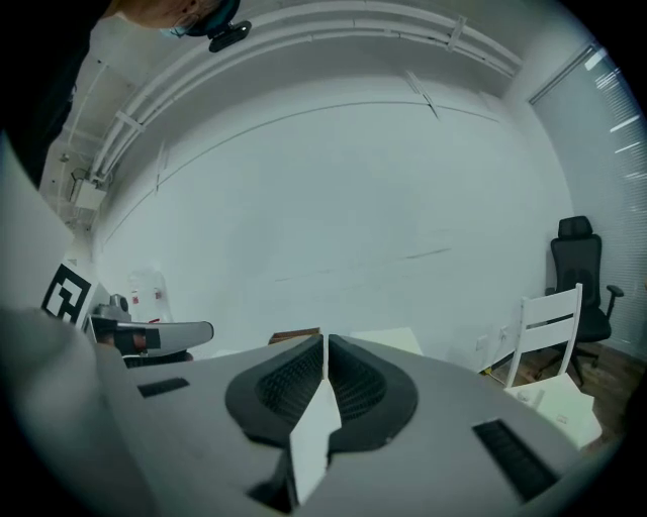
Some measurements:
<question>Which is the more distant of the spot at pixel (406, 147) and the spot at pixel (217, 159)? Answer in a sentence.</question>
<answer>Of the two, the spot at pixel (406, 147) and the spot at pixel (217, 159), the farther is the spot at pixel (217, 159).</answer>
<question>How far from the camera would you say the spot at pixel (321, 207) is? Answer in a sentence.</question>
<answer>The spot at pixel (321, 207) appears at a camera distance of 0.794 metres.</answer>
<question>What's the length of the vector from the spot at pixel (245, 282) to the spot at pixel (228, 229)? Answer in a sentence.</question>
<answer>Measured in 3D, the distance from the spot at pixel (245, 282) to the spot at pixel (228, 229) is 0.345 metres.</answer>
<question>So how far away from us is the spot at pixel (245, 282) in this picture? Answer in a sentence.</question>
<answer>The depth of the spot at pixel (245, 282) is 0.845 metres.</answer>
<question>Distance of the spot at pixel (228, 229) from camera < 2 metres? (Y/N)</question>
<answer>Y.</answer>
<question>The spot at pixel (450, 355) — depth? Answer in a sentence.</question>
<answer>The z-distance from the camera to the spot at pixel (450, 355) is 0.708 metres.</answer>
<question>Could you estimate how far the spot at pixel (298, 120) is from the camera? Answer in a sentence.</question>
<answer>Relative to the camera, the spot at pixel (298, 120) sits at a depth of 0.807 metres.</answer>
